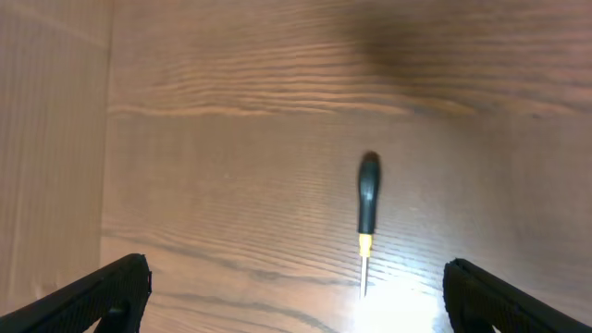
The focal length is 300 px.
**Question:** If I wanted my jaws lined up with the small black-handled screwdriver @ x=368, y=176, how far would I slide sideways? (in centimetres) Positive means right.
**Answer:** 7.2

**Question:** Distance from the jaw tips to the small black-handled screwdriver @ x=368, y=176 along the approach axis? (in centimetres)
**Answer:** 20.1

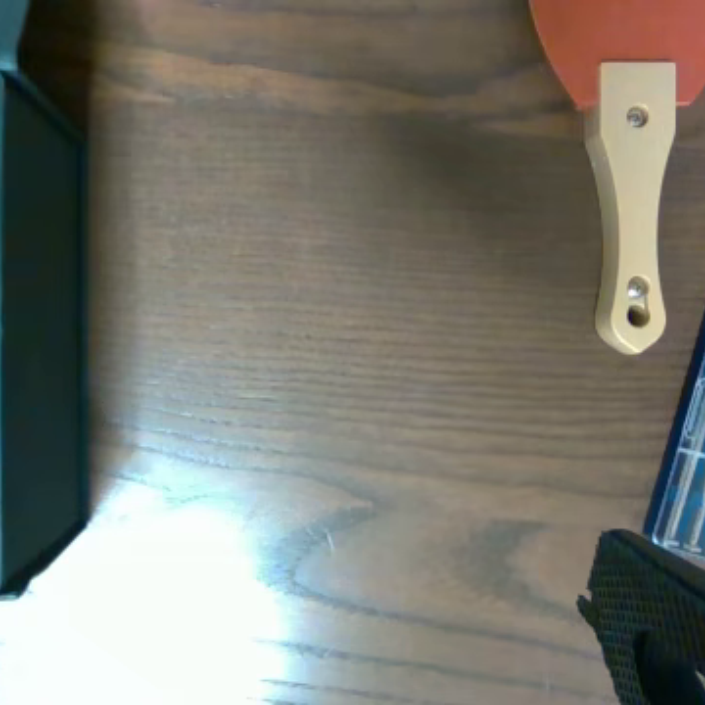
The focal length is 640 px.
**Question:** If I wanted my jaws lined up with the beige tool handle @ x=629, y=120, how far would I slide sideways? (in centimetres) Positive means right.
**Answer:** 15.2

**Question:** Distance from the jaw tips to the beige tool handle @ x=629, y=120 along the approach axis? (in centimetres)
**Answer:** 22.4

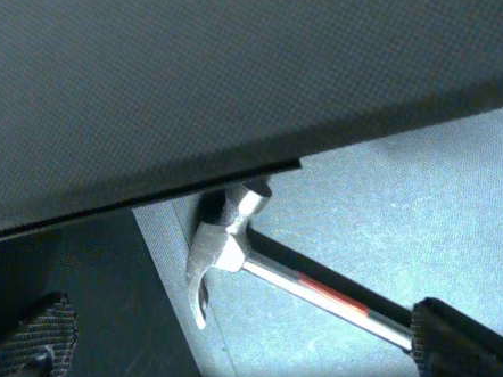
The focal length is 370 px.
**Question:** If I wanted my jaws lined up with the hammer @ x=221, y=251, how far would I slide sideways? (in centimetres) Count right as positive.
**Answer:** -0.9

**Question:** Distance from the jaw tips to the hammer @ x=221, y=251 along the approach axis? (in centimetres)
**Answer:** 5.5

